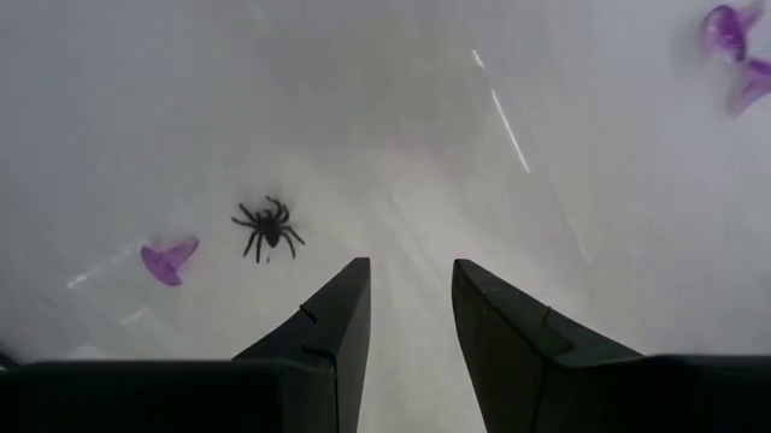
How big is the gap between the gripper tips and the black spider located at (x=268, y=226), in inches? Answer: 3.9 inches from the fingertips.
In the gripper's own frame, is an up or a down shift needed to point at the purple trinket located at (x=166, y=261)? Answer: The gripper should go down.
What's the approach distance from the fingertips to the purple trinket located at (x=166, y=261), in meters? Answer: Roughly 0.071 meters ahead of the tips.
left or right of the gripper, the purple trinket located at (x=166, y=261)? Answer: I'd say left.
